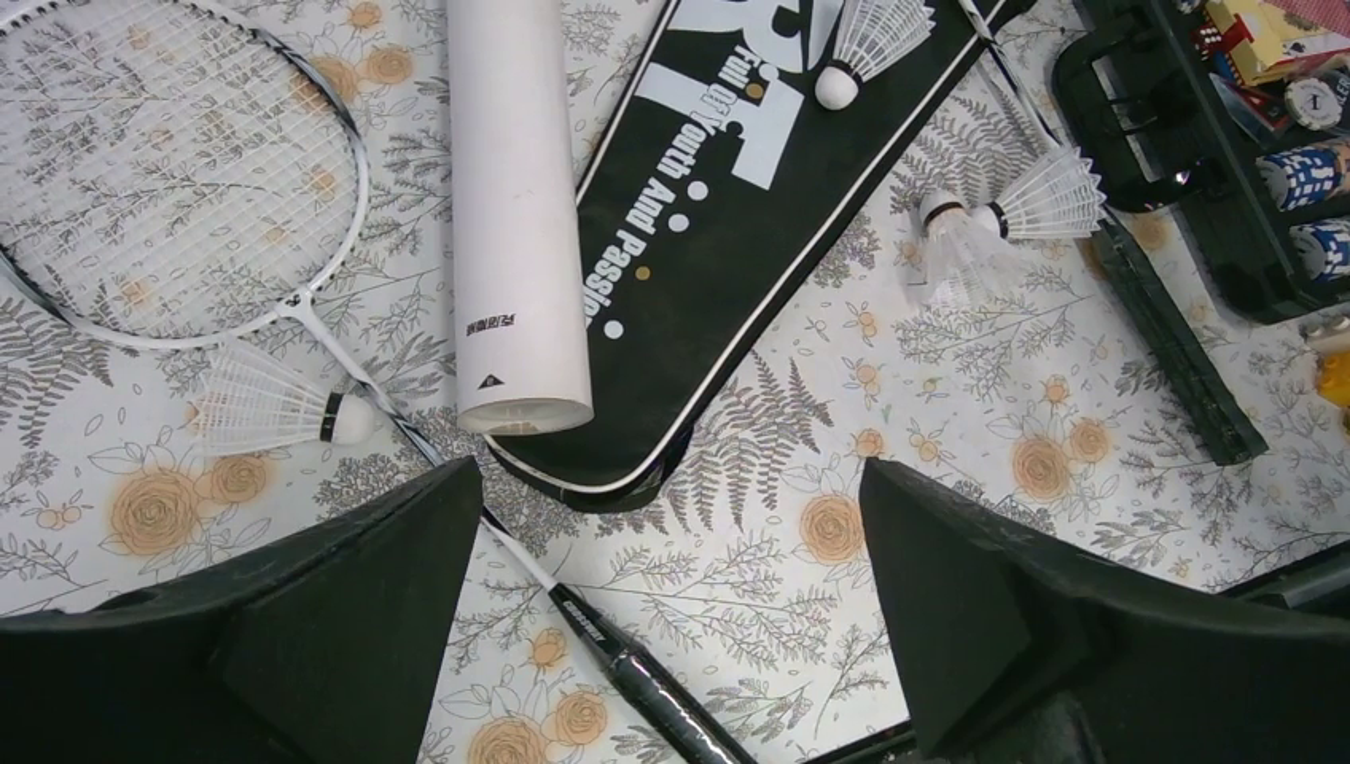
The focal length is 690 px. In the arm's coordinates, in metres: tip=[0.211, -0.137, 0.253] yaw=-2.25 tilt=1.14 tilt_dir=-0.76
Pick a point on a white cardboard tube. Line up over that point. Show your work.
White cardboard tube: pixel (522, 365)
Spot straight below the gripper: (601, 535)
Offset right in the picture ≈ -0.043 m
Offset up in the picture ≈ 0.071 m
Picture right, in the arm's axes = (cos(yaw), sin(yaw)) = (cos(-2.25), sin(-2.25)) = (-0.628, -0.778)
Picture up, in the arm's axes = (-sin(yaw), cos(yaw)) = (0.778, -0.628)
Move = offset right · picture right + offset up · picture up = -0.043 · (-0.628, -0.778) + 0.071 · (0.778, -0.628) = (0.082, -0.011) m
New position = tip + move = (0.211, -0.137) + (0.082, -0.011) = (0.293, -0.148) m
Length of the move = √(0.082² + (-0.011)²) = 0.083 m
Lined up already (within 0.02 m)? 0.083 ≥ 0.02, so no
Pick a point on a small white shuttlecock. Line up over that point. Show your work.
Small white shuttlecock: pixel (1048, 207)
Spot straight below the gripper: (601, 535)
Offset right in the picture ≈ 0.276 m
Offset up in the picture ≈ 0.205 m
Picture right, in the arm's axes = (cos(yaw), sin(yaw)) = (cos(-2.25), sin(-2.25)) = (-0.628, -0.778)
Picture up, in the arm's axes = (-sin(yaw), cos(yaw)) = (0.778, -0.628)
Move = offset right · picture right + offset up · picture up = 0.276 · (-0.628, -0.778) + 0.205 · (0.778, -0.628) = (-0.014, -0.343) m
New position = tip + move = (0.211, -0.137) + (-0.014, -0.343) = (0.197, -0.480) m
Length of the move = √((-0.014)² + (-0.343)²) = 0.343 m
Lined up already (within 0.02 m)? 0.343 ≥ 0.02, so no
